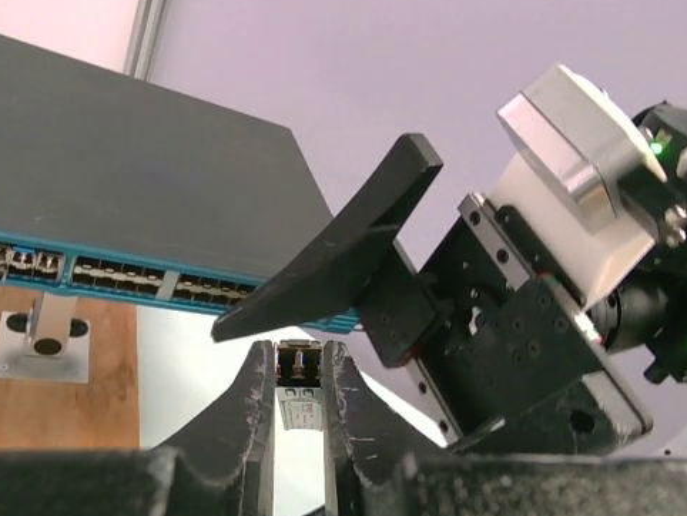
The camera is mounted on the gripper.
From the camera's viewpoint, is point x=582, y=511 closer in than point x=140, y=288? Answer yes or no. yes
Straight-line distance, point x=575, y=113 to point x=582, y=511, in centimeters? Digits only. 17.7
Is the camera more than 30 cm away from point x=127, y=81? Answer yes or no. yes
does point x=277, y=119 sit further than 120 cm away from the lens
Answer yes or no. no
Depth to point x=33, y=325, please. Use centimeters. Digits only. 55.4
depth of point x=406, y=99 relative to point x=575, y=113, how much more
Use centimeters. Digits only. 56.3
